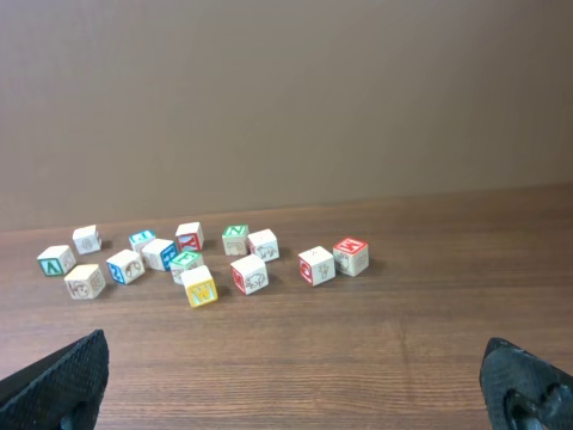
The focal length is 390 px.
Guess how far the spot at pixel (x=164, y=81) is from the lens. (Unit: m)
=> 0.573 m
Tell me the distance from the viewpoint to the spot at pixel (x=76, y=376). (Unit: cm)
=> 8.3 cm
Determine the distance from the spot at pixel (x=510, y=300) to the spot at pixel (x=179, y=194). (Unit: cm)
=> 49.9 cm
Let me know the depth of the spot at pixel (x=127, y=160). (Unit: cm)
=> 63.1 cm
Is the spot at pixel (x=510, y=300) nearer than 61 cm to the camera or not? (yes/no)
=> yes
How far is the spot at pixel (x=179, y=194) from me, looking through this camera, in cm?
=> 65.0 cm
